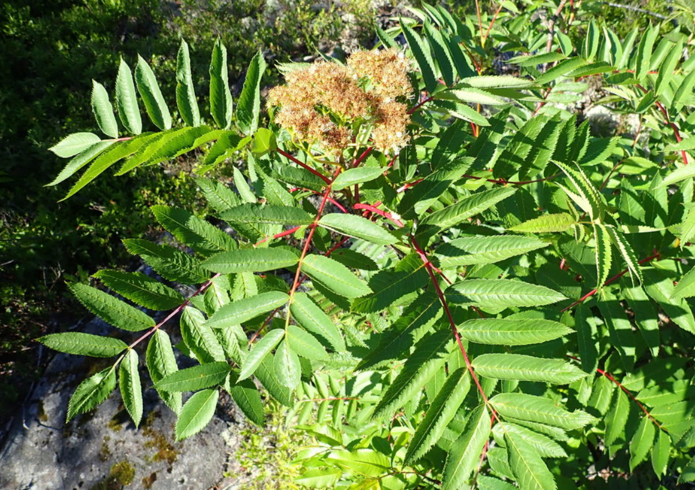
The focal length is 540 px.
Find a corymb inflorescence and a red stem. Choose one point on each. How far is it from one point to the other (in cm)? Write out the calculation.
Corymb inflorescence: pixel (348, 102), depth ≈ 29.7 cm
Red stem: pixel (449, 317), depth ≈ 28.7 cm
Offset across the image ≈ 12.8 cm
Depth offset = 29.7 - 28.7 = 1.0 cm
Straight-line distance = √(offset across the image² + depth offset²) = √(12.8² + 1.0²) = 12.8 cm
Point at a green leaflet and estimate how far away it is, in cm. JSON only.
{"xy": [501, 293], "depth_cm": 27.4}
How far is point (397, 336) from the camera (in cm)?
27.7
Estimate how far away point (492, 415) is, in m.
0.284
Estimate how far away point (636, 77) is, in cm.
38.1
